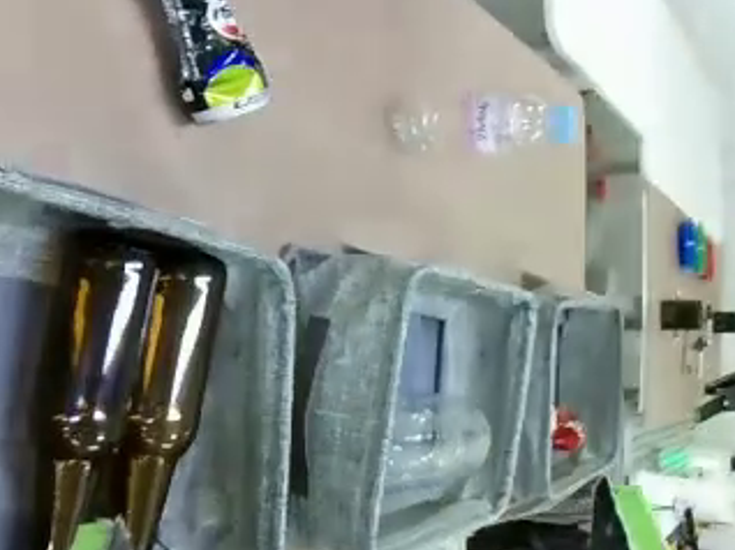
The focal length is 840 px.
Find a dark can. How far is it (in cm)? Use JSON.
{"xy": [202, 19], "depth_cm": 50.0}
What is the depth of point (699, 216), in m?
2.52
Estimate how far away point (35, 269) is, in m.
0.44
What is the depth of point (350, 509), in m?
0.57
